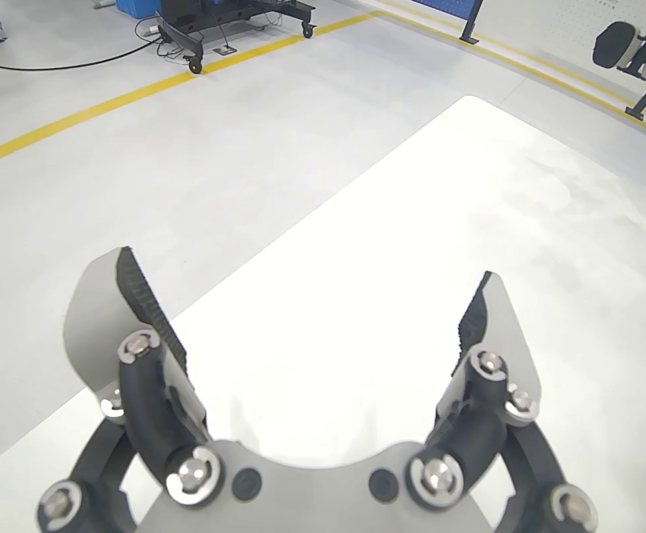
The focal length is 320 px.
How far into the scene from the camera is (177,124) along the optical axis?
1491 mm

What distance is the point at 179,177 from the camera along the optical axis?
1282 millimetres

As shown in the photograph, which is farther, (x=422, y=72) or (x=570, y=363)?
(x=422, y=72)

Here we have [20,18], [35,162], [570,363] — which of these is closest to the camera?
[570,363]

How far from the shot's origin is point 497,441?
0.072 metres

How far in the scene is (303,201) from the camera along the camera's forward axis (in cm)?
129.1

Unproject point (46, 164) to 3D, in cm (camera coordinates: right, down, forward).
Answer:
(-113.8, -41.9, 123.6)

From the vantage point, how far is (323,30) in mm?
2399

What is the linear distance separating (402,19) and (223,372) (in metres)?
3.529

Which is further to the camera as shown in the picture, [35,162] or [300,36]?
[300,36]

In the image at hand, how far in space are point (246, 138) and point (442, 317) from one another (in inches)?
54.89

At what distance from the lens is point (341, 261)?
0.383m

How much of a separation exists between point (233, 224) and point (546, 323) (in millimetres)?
1029

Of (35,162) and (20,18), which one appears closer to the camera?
(35,162)

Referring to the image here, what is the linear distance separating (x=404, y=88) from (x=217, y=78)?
45.21 inches

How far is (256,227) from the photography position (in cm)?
118.5

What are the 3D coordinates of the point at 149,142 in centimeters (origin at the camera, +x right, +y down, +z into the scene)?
(-78.0, -55.5, 138.7)

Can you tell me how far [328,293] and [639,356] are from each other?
15.67 inches

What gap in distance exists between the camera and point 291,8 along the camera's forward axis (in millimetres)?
2133

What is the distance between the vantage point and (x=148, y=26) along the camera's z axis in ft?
6.962

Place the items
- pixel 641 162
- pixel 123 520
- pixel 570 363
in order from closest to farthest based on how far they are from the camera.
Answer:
pixel 123 520 → pixel 570 363 → pixel 641 162

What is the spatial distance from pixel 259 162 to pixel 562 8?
2.588 meters

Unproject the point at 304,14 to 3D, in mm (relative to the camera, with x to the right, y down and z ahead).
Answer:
(-131, -1791, 2164)
